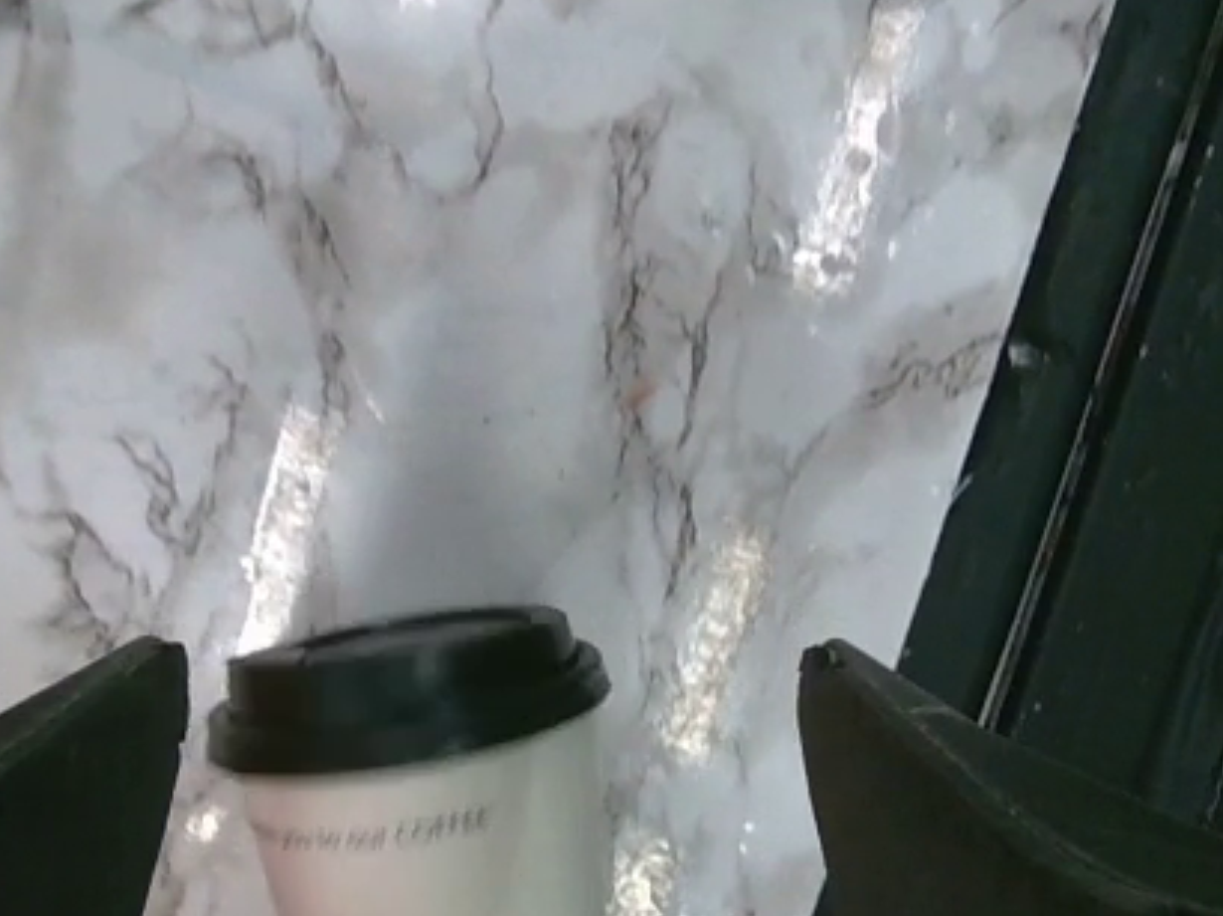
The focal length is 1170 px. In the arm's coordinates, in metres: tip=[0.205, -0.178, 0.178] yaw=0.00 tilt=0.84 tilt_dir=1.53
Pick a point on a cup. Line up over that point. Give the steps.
Cup: at (416, 756)
Going straight down, the gripper lands at: (495, 566)
Offset right in the picture ≈ -0.014 m
Offset up in the picture ≈ -0.025 m
Picture right, in the arm's axes = (cos(yaw), sin(yaw)) = (cos(0.00), sin(0.00)) = (1.000, 0.000)
Picture up, in the arm's axes = (-sin(yaw), cos(yaw)) = (0.000, 1.000)
Move = offset right · picture right + offset up · picture up = -0.014 · (1.000, 0.000) + (-0.025) · (0.000, 1.000) = (-0.014, -0.025) m
Goal = tip + move = (0.205, -0.178) + (-0.014, -0.025) = (0.191, -0.203) m
Length of the move = √((-0.014)² + (-0.025)²) = 0.029 m
Lined up to begin with (within 0.02 m)? 0.029 ≥ 0.02, so no
